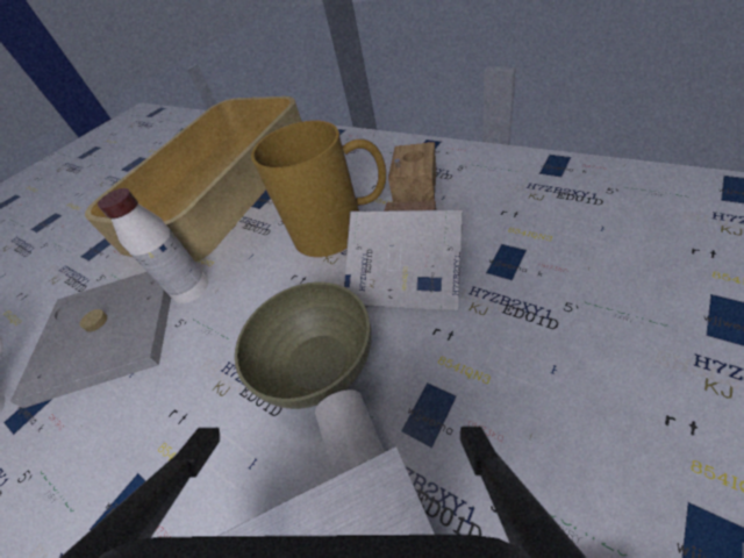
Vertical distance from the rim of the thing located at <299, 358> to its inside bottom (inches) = 1.7
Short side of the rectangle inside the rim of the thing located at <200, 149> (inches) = 6.2
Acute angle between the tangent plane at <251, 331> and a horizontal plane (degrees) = 82
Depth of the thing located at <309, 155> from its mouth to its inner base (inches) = 4.5
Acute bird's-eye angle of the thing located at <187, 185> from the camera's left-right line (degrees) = 69
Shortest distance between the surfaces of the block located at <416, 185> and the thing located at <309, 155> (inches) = 0.4
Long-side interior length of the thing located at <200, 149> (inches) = 12.3
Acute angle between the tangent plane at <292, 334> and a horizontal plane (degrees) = 37
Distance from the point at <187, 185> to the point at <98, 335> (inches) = 11.3
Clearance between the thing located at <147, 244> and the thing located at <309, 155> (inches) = 4.2
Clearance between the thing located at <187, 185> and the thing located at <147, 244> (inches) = 0.9
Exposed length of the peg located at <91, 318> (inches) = 0.3
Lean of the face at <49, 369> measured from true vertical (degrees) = 90
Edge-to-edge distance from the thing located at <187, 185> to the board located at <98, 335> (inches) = 0.5
